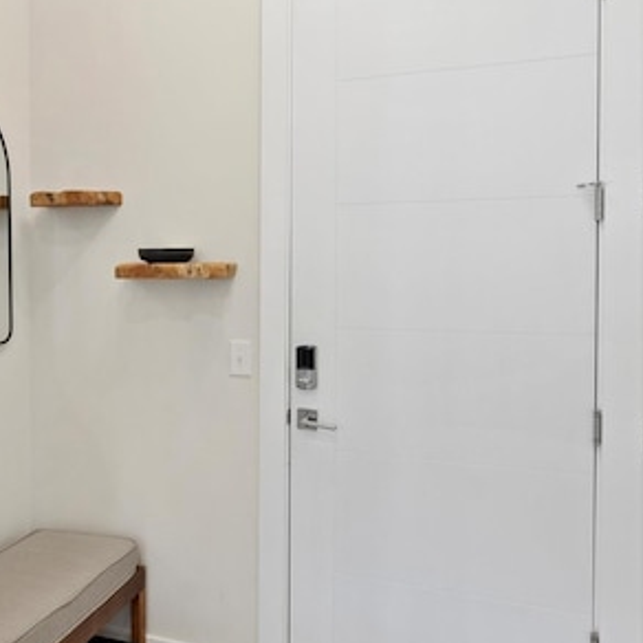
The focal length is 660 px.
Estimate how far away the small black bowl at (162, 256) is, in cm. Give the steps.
Opposite edges: (137, 256), (194, 255)
Real size: about 19.4 cm
Size in the image = sqrt((194 - 137)^2 + (256 - 255)^2) = 57 px
Depth = focal length * real size / size in the image = 660 * 19.4 / 57 = 224.6 cm
